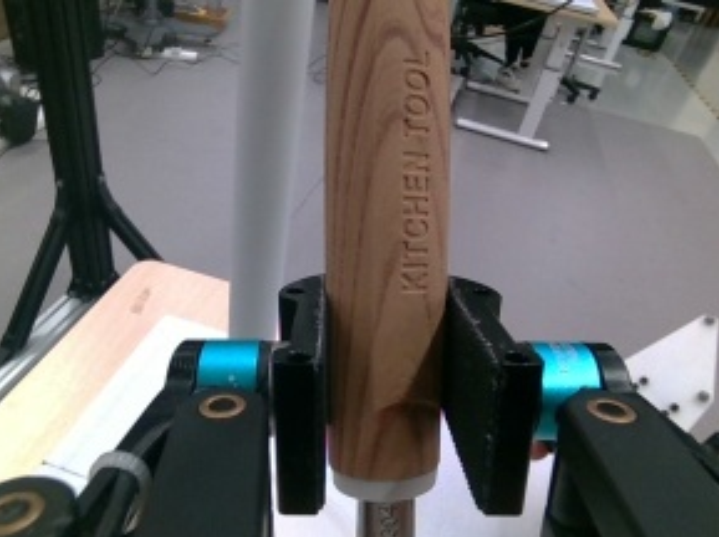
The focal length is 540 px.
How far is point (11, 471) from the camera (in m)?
0.424
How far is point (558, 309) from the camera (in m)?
1.704
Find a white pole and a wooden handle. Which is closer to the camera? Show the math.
White pole: at (262, 160), depth ≈ 16.4 cm
Wooden handle: at (386, 73), depth ≈ 8.3 cm
Comparison: 8.3 < 16.4
Closer: wooden handle
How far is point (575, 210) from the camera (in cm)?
225.3
